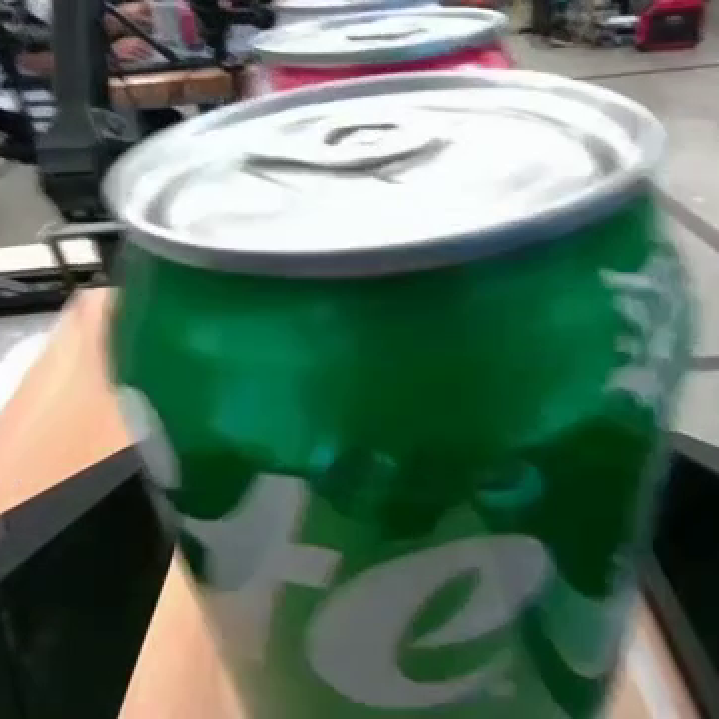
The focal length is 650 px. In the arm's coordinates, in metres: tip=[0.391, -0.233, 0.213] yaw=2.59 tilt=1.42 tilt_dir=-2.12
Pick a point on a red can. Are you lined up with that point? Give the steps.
Red can: at (426, 38)
Where the gripper would land if lowered straight down: (407, 468)
Error right in the image ≈ 0.010 m
Error up in the image ≈ 0.065 m
Image right, in the arm's axes = (cos(yaw), sin(yaw)) = (cos(2.59), sin(2.59)) = (-0.852, 0.524)
Image up, in the arm's axes = (-sin(yaw), cos(yaw)) = (-0.524, -0.852)
Move = error right × image right + error up × image up = 0.010 × (-0.852, 0.524) + 0.065 × (-0.524, -0.852) = (-0.043, -0.050) m
Goal = tip + move = (0.391, -0.233) + (-0.043, -0.050) = (0.348, -0.283) m
Distance to move = √((-0.043)² + (-0.050)²) = 0.066 m
Lined up (within 0.02 m)? 0.066 ≥ 0.02, so no
